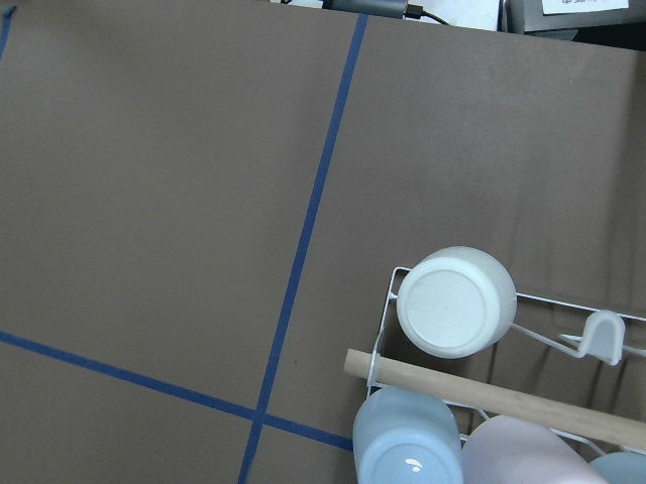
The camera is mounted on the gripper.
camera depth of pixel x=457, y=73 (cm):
43.9
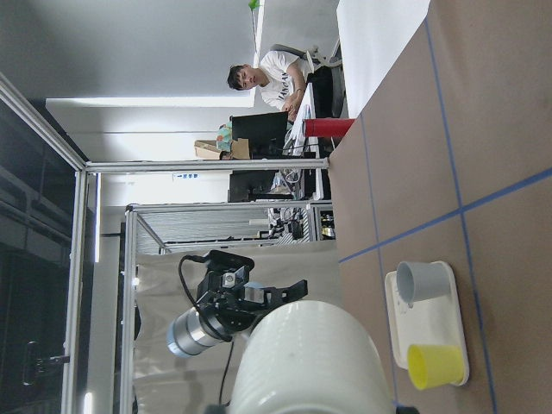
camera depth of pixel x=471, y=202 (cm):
67.8
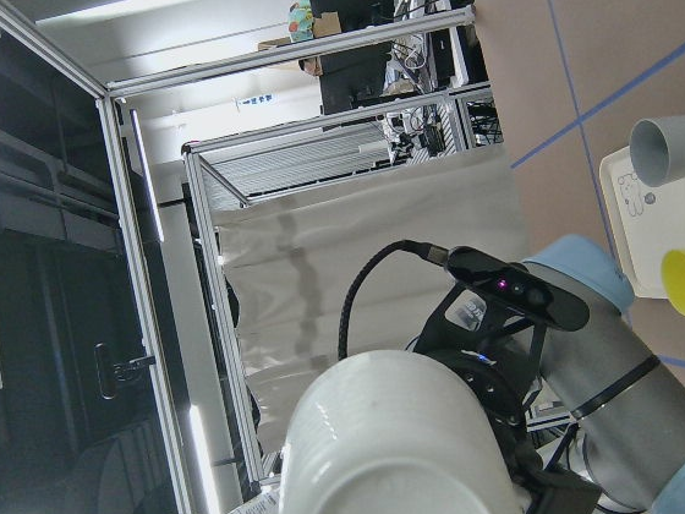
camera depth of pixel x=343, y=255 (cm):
193.6
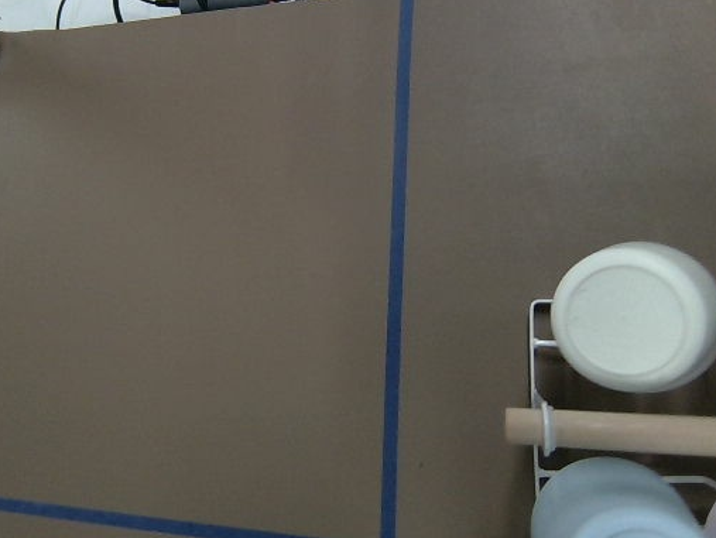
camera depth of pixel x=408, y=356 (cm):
44.2
